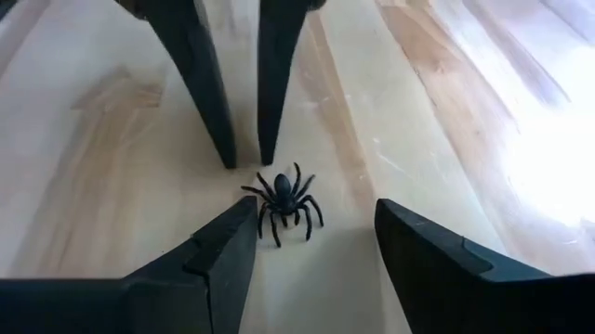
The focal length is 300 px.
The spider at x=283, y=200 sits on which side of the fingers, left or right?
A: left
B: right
A: left
